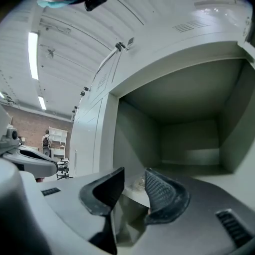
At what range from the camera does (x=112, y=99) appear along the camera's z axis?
0.528 feet

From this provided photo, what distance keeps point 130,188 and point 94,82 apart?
1.431 ft

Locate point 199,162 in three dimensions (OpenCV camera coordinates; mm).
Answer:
(346, 173, 250)

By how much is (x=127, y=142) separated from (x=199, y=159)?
368mm

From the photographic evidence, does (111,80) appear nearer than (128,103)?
Yes

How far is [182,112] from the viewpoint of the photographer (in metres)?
0.242

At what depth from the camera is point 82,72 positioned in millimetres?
1430

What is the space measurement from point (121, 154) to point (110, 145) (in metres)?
0.064

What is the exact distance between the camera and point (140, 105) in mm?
237

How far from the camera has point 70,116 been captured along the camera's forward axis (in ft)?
11.320

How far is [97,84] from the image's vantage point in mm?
275

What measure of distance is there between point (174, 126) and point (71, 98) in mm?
3048

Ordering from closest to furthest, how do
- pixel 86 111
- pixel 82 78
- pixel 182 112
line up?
pixel 182 112
pixel 86 111
pixel 82 78

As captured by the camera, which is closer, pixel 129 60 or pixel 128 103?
pixel 129 60

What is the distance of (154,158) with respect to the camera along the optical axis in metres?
0.321

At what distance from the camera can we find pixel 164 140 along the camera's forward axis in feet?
1.331

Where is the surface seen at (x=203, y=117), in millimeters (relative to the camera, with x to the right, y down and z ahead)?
(349, -50, 246)
